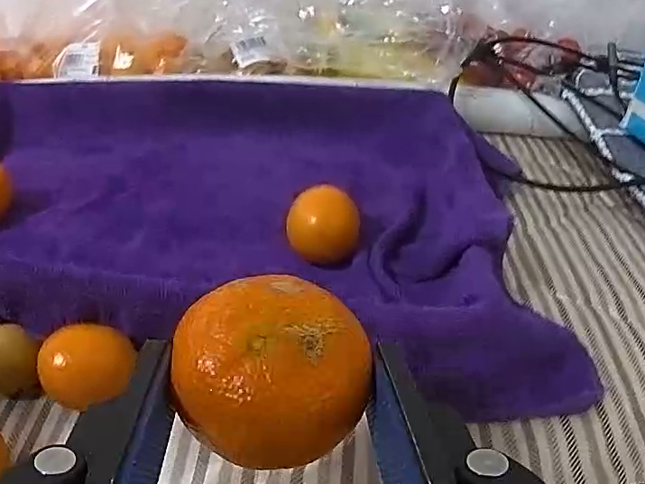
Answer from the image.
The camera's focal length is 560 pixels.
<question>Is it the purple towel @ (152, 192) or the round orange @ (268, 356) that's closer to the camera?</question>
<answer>round orange</answer>
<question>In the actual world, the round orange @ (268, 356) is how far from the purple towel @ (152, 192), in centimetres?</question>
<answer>21.8</answer>
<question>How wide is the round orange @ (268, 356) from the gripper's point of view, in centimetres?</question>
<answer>4.0</answer>
